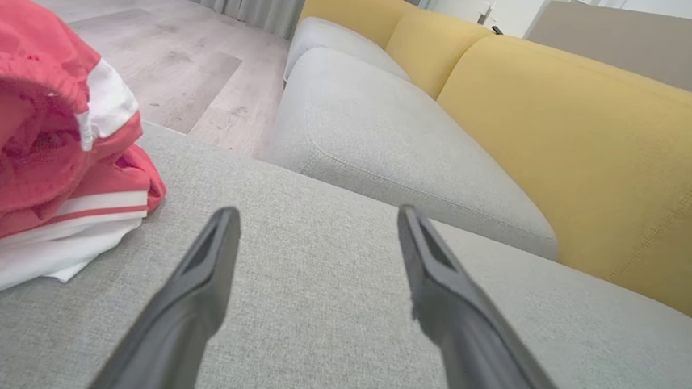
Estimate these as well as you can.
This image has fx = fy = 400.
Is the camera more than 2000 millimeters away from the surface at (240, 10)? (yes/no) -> Yes.
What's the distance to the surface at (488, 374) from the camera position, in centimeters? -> Looks like 6.5 centimeters.
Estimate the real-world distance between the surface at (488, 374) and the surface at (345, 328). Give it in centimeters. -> 21.1 centimeters
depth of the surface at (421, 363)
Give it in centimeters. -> Roughly 26.8 centimeters.
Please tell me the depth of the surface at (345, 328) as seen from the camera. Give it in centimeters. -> I'd say 26.6 centimeters.
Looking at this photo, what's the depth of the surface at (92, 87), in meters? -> Somewhere near 0.208 meters.
